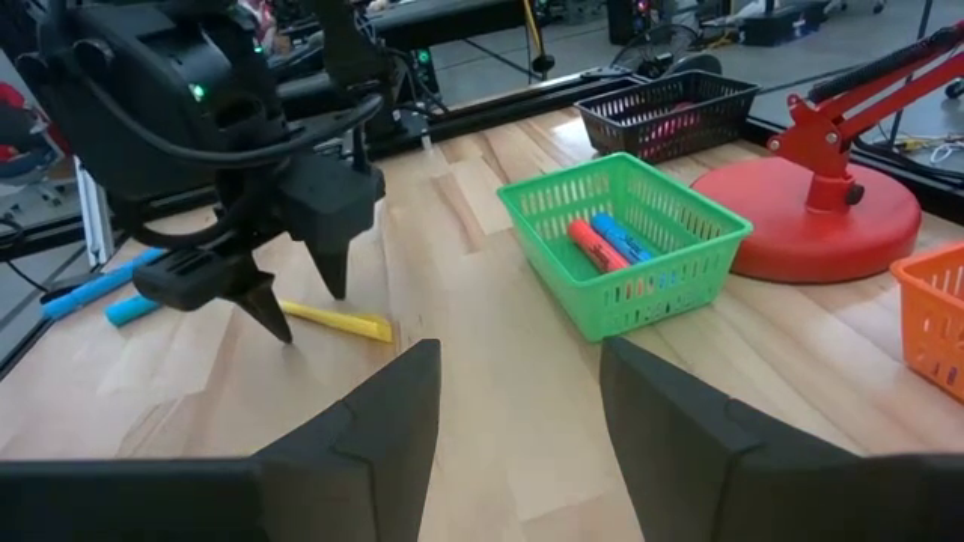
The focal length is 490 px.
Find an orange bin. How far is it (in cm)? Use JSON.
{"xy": [928, 273], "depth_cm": 22.9}
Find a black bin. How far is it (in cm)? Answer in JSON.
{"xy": [668, 118], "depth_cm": 47.7}
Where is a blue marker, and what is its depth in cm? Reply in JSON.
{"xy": [607, 228], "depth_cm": 37.9}
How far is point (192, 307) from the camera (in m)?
0.275
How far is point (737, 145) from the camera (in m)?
0.501
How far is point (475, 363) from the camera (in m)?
0.311
